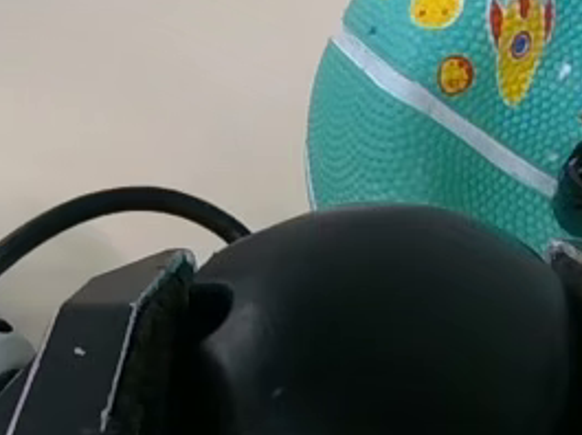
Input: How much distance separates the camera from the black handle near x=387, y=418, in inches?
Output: 3 in or so.
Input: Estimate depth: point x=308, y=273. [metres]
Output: Depth: 0.08 m.
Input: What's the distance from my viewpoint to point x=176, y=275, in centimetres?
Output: Point x=176, y=275 sits about 9 cm away.
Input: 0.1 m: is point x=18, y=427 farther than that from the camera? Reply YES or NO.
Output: NO
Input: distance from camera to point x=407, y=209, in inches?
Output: Around 4 in.
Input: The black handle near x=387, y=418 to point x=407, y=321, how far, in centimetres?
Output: About 1 cm, straight-line.
